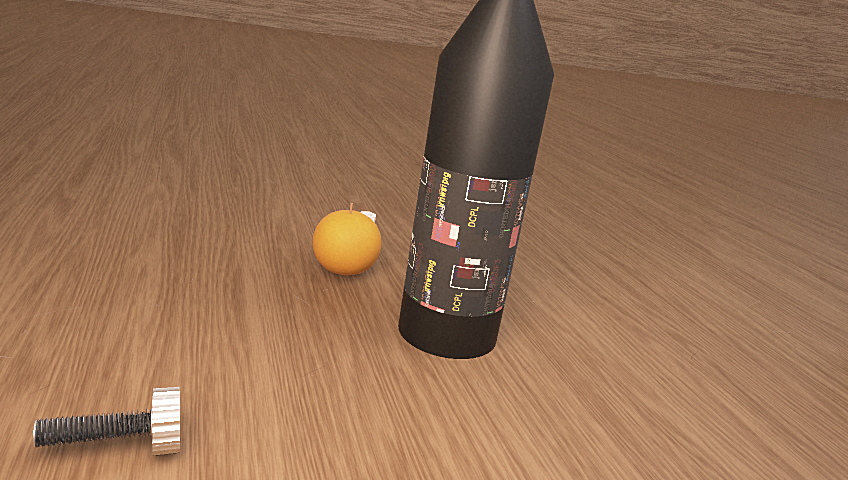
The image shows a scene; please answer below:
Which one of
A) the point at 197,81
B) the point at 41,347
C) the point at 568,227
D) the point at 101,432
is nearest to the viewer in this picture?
the point at 101,432

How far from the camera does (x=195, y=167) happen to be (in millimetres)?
901

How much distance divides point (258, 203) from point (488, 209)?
41.1cm

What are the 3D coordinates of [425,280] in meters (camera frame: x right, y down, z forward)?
(0.001, 0.032, 0.515)

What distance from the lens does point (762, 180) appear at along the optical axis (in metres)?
1.413

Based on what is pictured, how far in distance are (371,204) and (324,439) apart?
1.589 feet

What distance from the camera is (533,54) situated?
455mm

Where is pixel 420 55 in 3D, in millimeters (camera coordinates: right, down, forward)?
(-16, -839, 2925)

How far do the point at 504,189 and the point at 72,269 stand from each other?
391 mm

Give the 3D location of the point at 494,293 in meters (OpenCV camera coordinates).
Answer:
(0.057, 0.043, 0.518)

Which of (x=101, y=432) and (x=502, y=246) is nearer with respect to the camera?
(x=101, y=432)

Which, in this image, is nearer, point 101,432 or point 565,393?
point 101,432

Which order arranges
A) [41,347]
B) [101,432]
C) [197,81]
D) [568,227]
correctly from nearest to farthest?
1. [101,432]
2. [41,347]
3. [568,227]
4. [197,81]

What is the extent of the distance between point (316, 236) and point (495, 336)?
0.202 meters

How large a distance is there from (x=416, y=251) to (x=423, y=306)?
4.5cm

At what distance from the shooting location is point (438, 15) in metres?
3.380

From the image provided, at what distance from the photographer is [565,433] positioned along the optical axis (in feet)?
1.502

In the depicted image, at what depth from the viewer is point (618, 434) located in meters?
0.466

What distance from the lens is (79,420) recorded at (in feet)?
1.183

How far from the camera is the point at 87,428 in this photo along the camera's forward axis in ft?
1.175

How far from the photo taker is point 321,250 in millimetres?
620

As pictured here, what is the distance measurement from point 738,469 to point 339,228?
38.3cm
